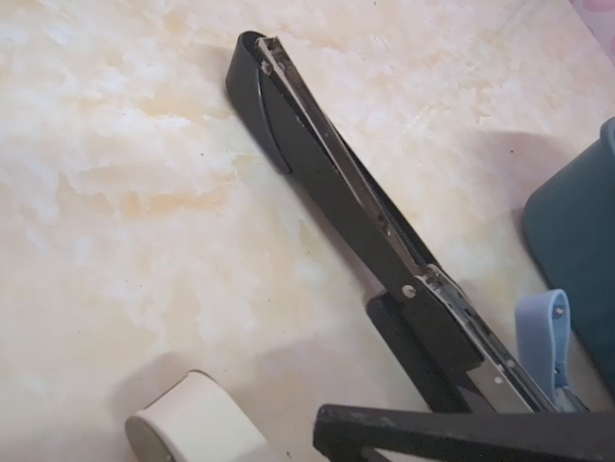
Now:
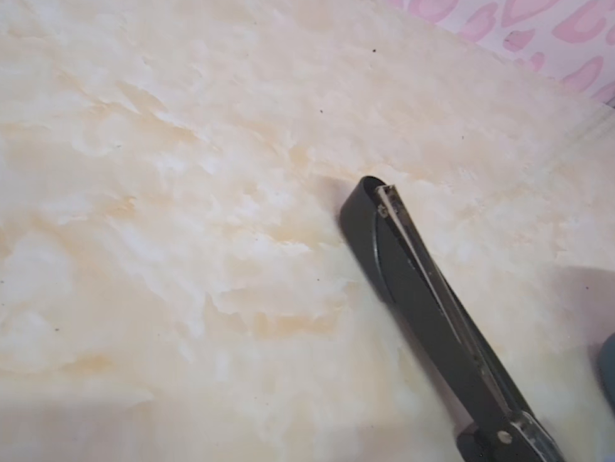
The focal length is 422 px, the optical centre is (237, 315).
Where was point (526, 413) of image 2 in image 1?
[433, 266]
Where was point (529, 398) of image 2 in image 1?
[443, 258]
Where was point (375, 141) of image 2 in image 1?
[270, 7]
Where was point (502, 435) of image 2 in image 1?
[407, 290]
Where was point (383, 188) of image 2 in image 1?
[264, 41]
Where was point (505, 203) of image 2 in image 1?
[423, 70]
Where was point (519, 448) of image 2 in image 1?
[424, 300]
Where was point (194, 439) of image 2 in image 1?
[48, 328]
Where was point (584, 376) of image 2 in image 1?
[507, 237]
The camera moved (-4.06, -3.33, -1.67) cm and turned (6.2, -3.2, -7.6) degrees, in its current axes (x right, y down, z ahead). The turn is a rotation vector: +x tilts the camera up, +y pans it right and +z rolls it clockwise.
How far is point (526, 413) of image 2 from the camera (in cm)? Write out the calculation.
In image 1: (433, 266)
Lens distortion: small, but non-square pixels can throw off triangulation
Estimated depth ≈ 20.7 cm
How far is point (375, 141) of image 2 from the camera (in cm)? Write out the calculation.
In image 1: (270, 7)
Lens distortion: small, but non-square pixels can throw off triangulation
Estimated depth ≈ 30.9 cm
